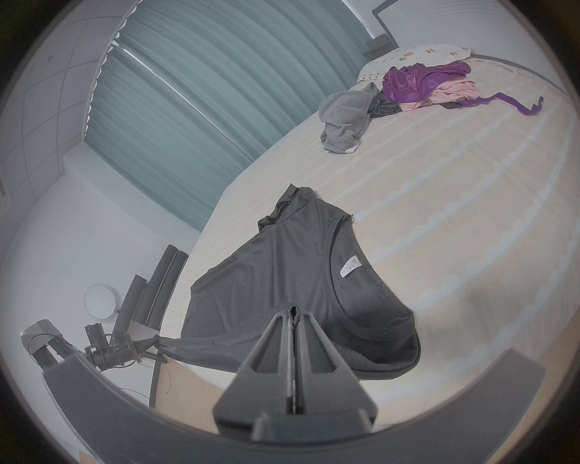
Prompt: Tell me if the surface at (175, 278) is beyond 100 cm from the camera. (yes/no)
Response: Yes

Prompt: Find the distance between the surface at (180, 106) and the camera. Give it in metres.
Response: 1.110 m

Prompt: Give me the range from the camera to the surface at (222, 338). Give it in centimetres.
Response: 25.1 cm

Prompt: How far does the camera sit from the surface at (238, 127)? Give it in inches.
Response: 52.5 in

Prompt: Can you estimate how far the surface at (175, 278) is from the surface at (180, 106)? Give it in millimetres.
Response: 2087 mm

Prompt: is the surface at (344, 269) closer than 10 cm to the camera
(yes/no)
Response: No

